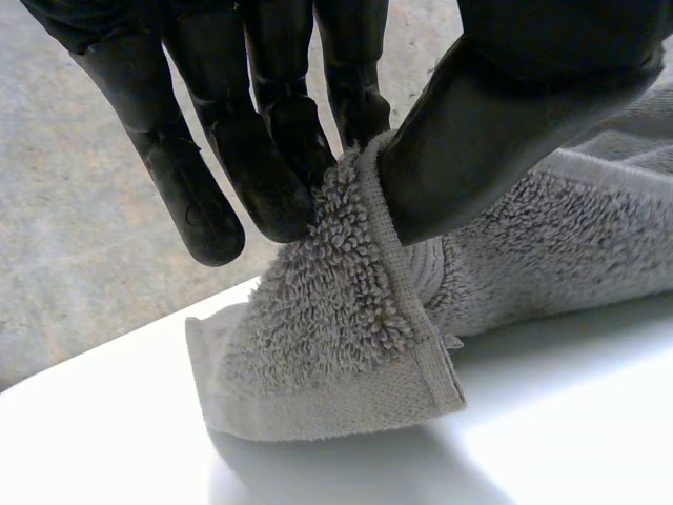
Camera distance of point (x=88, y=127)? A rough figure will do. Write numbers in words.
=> five hundred twenty-seven millimetres
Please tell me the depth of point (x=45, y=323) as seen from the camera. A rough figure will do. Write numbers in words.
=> five hundred thirty-nine millimetres
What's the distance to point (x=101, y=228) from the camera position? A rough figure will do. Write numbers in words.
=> five hundred forty-five millimetres
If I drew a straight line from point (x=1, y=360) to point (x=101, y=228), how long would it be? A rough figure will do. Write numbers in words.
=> two hundred ten millimetres
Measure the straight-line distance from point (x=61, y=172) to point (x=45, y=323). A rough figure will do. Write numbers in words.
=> two hundred millimetres
